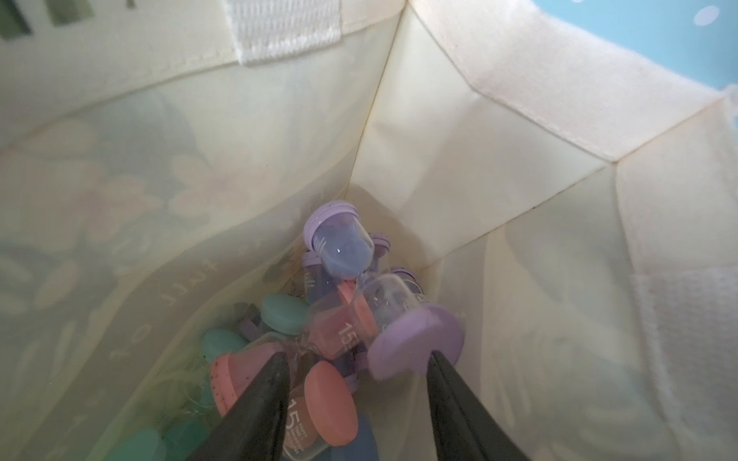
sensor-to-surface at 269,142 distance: 5 inches
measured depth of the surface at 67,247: 3 inches
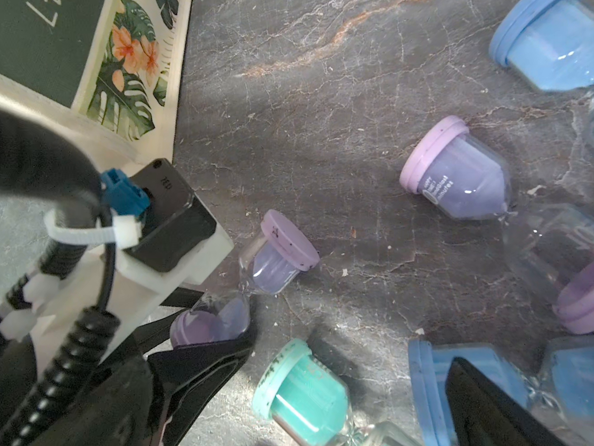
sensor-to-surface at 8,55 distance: 7 inches
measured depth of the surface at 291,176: 9 inches
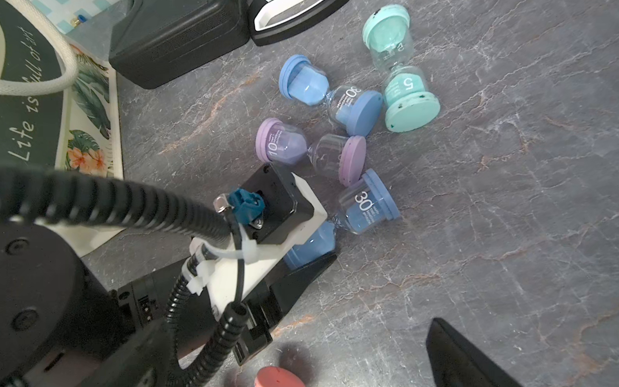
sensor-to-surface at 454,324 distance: 8 inches
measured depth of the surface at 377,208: 8 inches
